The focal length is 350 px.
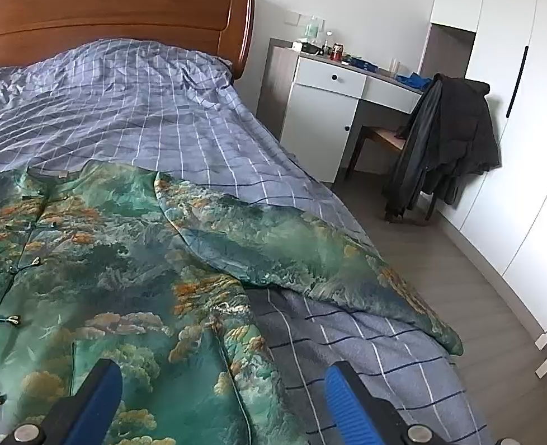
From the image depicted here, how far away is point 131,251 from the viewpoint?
15.40 inches

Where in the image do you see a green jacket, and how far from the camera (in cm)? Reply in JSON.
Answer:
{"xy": [71, 286], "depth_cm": 31.4}

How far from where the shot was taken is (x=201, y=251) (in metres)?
0.417

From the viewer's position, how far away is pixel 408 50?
6.893 feet

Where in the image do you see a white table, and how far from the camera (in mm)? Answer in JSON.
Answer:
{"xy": [340, 90], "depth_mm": 1678}

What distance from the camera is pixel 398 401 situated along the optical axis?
0.975 feet

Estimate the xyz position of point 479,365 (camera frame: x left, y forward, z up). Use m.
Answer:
(-0.858, 1.128, -0.527)

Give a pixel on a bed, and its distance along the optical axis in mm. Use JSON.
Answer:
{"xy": [139, 106], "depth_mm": 1052}

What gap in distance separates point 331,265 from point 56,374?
0.336m

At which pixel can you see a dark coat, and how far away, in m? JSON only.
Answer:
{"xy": [446, 140], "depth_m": 1.558}

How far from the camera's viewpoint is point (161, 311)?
1.034ft

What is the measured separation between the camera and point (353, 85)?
1685 mm

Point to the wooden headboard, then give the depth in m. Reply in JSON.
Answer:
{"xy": [94, 17], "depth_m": 1.372}

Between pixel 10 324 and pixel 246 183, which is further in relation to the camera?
pixel 246 183

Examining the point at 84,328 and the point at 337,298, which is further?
the point at 337,298

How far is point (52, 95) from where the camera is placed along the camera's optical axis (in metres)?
1.093

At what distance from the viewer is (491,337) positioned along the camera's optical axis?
1279 millimetres

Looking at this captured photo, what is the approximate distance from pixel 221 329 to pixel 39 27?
6.143 feet

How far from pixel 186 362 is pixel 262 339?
71 millimetres

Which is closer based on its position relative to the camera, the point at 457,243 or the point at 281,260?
the point at 281,260

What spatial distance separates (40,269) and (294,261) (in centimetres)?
30.5

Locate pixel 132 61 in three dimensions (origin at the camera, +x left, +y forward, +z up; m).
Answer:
(0.581, 1.304, 0.729)
